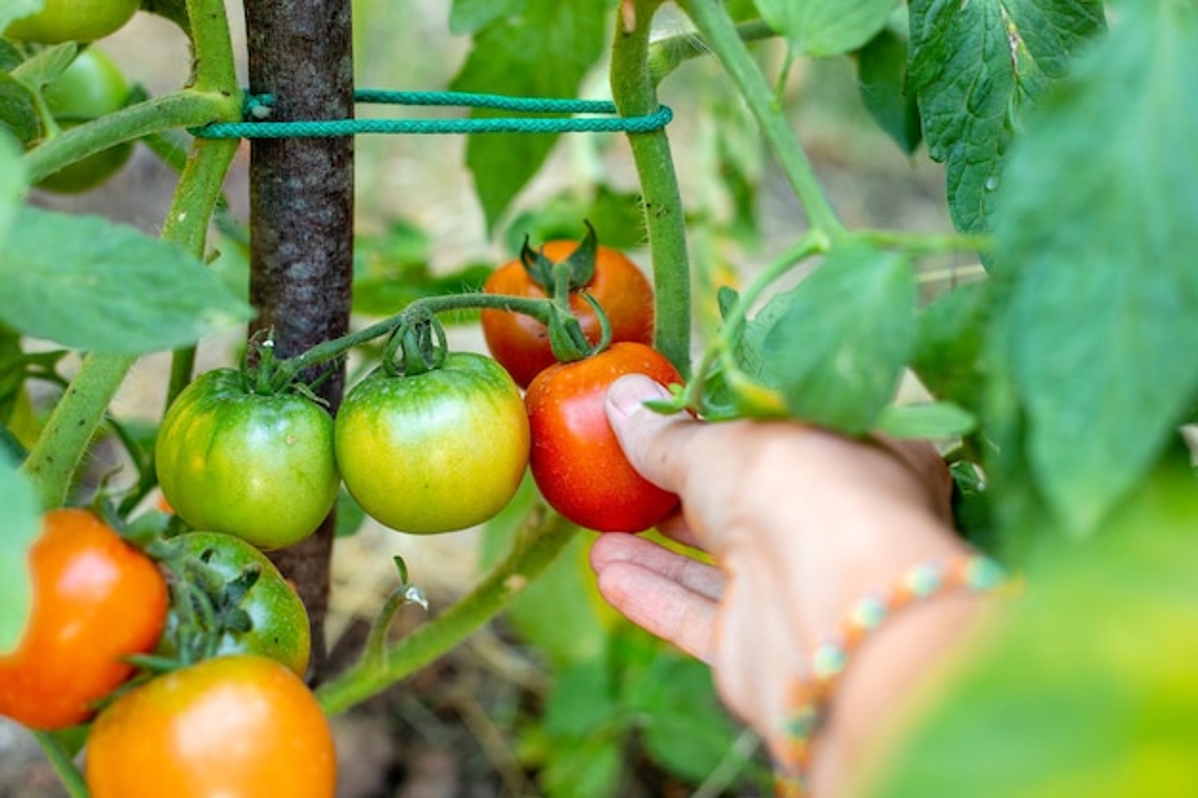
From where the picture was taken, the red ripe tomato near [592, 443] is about 64 cm away.
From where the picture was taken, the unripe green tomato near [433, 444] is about 62 cm away.
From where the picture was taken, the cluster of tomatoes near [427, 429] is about 62 cm away.
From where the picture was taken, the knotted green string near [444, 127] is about 67 cm away.
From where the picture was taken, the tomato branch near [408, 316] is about 64 cm away.
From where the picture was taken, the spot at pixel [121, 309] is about 52 cm away.
